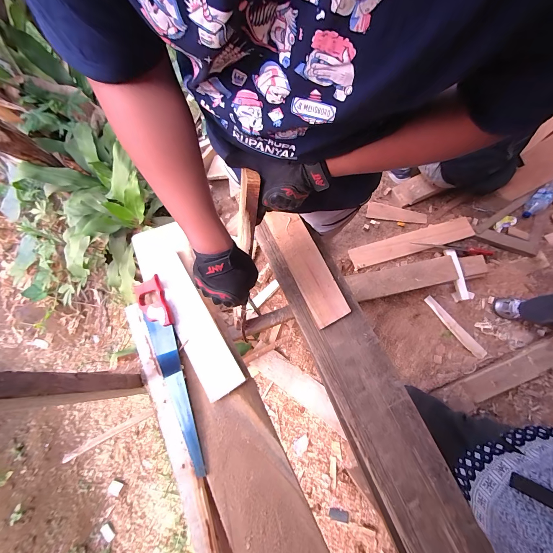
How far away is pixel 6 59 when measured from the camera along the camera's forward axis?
1.045m

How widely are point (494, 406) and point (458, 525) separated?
845mm

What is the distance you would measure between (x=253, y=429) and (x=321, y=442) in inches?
30.81

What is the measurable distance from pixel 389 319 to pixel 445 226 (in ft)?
1.932

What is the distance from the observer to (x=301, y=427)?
1.280 m

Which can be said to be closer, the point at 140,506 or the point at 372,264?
the point at 372,264

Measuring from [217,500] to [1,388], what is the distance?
45.8cm

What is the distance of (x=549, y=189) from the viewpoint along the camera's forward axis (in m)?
1.311

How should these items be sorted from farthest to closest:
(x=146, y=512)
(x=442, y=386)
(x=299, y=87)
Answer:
(x=146, y=512) > (x=442, y=386) > (x=299, y=87)

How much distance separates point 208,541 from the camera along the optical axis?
0.543m

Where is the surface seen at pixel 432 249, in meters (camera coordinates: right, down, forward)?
(0.791, -0.135, 1.354)

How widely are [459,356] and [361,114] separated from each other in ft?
4.305

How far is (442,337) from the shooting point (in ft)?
4.092

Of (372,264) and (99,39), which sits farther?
(372,264)

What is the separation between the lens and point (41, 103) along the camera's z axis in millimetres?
1096

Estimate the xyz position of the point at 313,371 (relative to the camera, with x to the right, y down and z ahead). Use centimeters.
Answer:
(17.3, 44.2, 124.5)

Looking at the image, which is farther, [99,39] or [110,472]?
[110,472]

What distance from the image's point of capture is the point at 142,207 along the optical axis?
101.4cm

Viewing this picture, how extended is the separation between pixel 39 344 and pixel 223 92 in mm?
2539

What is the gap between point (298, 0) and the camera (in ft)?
0.628

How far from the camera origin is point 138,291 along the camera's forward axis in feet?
2.271

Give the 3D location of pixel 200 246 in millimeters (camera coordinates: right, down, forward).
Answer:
(-110, -43, 384)

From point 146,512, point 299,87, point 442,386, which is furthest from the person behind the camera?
point 146,512
